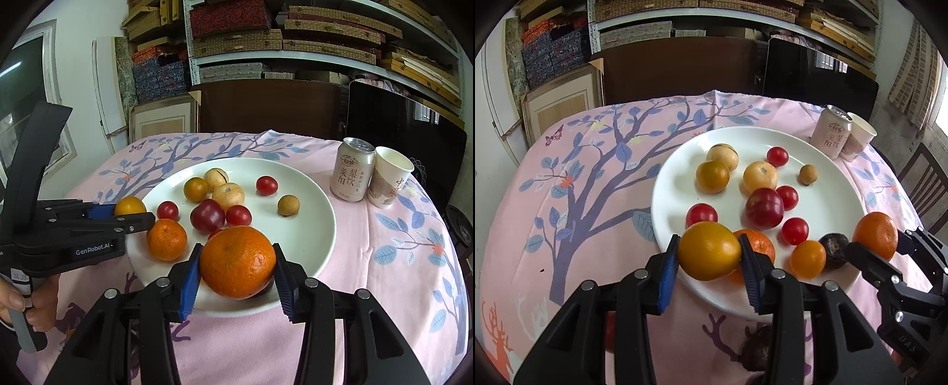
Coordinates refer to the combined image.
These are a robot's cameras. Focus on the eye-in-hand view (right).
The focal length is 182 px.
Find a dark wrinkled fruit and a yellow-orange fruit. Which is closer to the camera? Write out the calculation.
Dark wrinkled fruit: pixel (834, 250), depth ≈ 14.3 cm
Yellow-orange fruit: pixel (709, 251), depth ≈ 9.3 cm
Comparison: 9.3 < 14.3
Closer to the camera: yellow-orange fruit
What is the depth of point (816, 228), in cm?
18.7
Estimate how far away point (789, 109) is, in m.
0.386
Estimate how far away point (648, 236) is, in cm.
17.7
